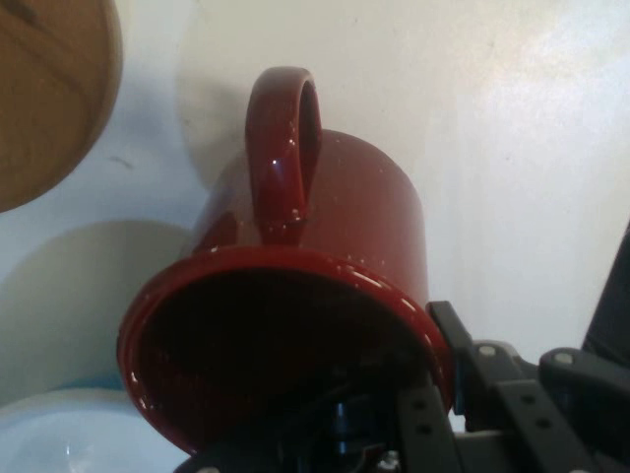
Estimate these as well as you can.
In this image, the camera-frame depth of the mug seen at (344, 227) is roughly 15 cm.
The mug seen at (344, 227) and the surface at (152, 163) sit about 15 cm from each other.
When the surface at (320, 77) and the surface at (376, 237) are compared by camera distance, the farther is the surface at (320, 77).
